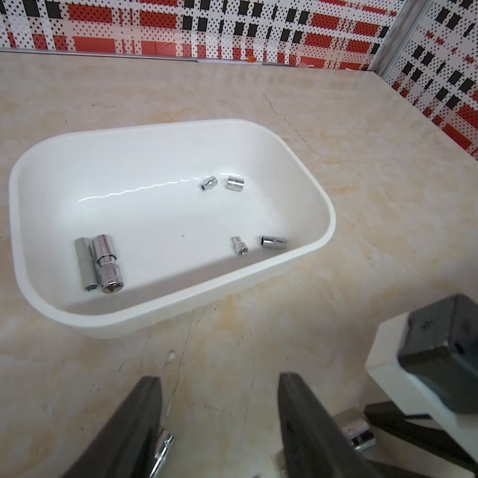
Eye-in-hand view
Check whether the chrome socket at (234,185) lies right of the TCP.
Yep

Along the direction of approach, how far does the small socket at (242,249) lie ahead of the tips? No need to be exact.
0.17 meters

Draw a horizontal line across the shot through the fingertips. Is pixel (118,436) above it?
Nope

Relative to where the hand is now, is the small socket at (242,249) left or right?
Right

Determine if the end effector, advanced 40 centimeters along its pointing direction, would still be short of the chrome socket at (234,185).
Nope

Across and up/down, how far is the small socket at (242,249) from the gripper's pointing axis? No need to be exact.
Right by 0.02 meters / down by 0.05 meters

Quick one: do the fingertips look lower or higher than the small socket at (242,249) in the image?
Lower

